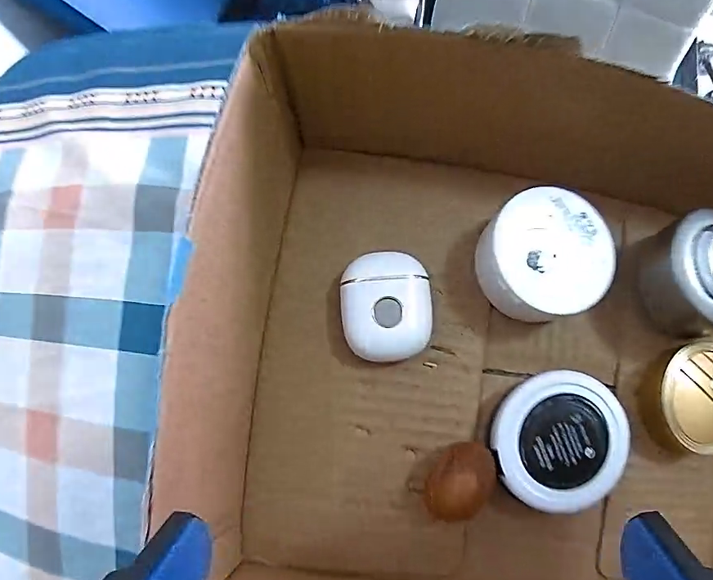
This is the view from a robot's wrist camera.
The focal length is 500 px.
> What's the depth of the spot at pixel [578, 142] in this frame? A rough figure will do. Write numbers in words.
twenty-four centimetres
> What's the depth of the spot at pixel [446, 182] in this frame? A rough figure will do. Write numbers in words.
twenty-eight centimetres
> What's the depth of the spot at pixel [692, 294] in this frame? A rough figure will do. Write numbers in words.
twenty-one centimetres
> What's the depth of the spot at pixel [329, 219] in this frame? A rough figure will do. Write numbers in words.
twenty-eight centimetres
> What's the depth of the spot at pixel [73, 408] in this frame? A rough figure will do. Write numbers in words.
twenty-seven centimetres
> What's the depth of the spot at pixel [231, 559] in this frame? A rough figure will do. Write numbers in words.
twenty-two centimetres
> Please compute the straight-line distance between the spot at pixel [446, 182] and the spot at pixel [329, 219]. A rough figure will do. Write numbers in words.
seven centimetres
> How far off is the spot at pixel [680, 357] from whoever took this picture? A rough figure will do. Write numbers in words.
twenty-three centimetres
